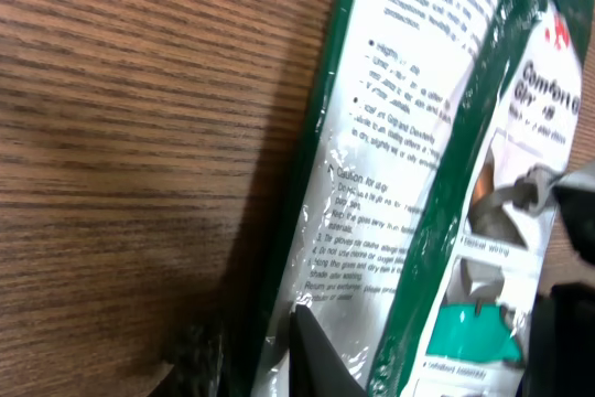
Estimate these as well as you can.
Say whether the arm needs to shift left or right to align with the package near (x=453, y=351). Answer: right
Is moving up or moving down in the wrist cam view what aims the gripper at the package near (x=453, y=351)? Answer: down
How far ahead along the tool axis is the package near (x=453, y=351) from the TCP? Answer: 2.5 centimeters
